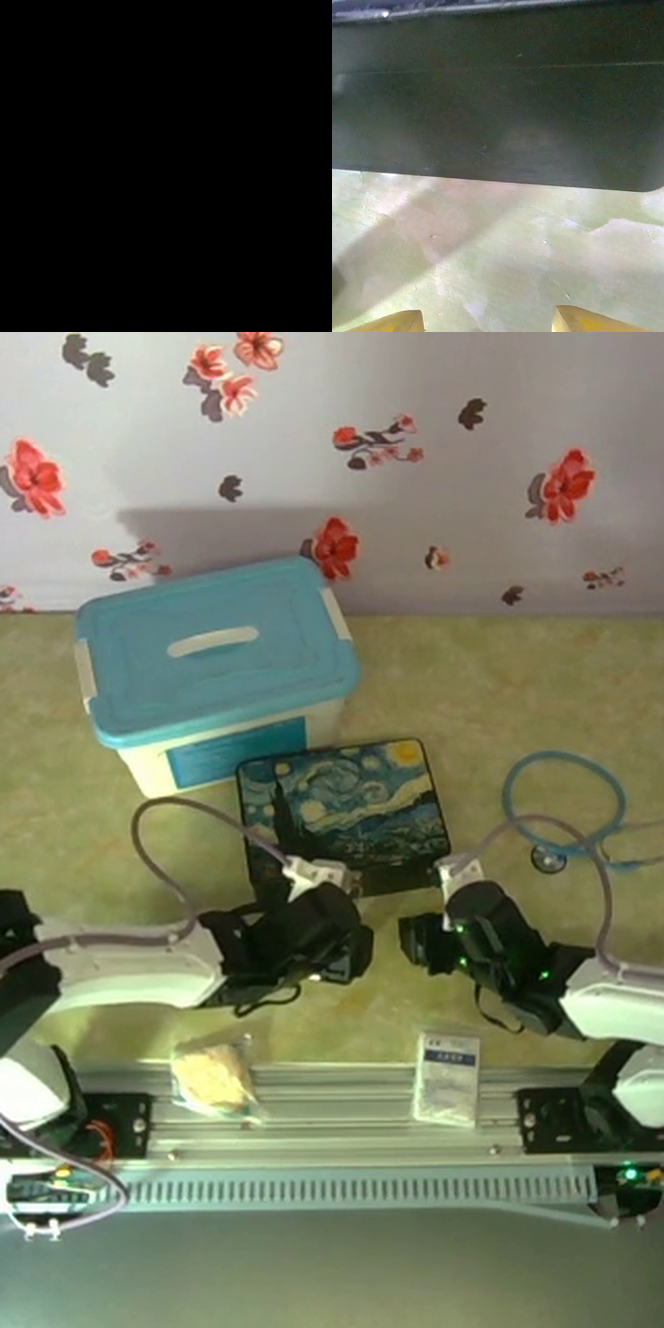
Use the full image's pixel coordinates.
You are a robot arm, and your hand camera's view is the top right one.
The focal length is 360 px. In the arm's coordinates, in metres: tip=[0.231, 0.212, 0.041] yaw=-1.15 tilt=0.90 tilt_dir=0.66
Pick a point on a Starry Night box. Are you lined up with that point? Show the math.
Starry Night box: pixel (506, 82)
Spot straight below the gripper: (514, 330)
Gap right in the picture ~ 0.015 m (as if seen from straight overhead; perspective puts the point's pixel left of the landing spot)
Gap up in the picture ~ 0.047 m
Picture right, in the arm's axes = (cos(yaw), sin(yaw)) = (cos(-1.15), sin(-1.15)) = (0.408, -0.913)
Picture up, in the arm's axes = (-sin(yaw), cos(yaw)) = (0.913, 0.408)
Move = gap right * picture right + gap up * picture up = 0.015 * (0.408, -0.913) + 0.047 * (0.913, 0.408) = (0.049, 0.005) m
Goal = tip + move = (0.231, 0.212) + (0.049, 0.005) = (0.280, 0.217) m
Distance to move = sqrt(0.049**2 + 0.005**2) = 0.049 m
Lined up (within 0.02 m)? 0.049 >= 0.02, so no
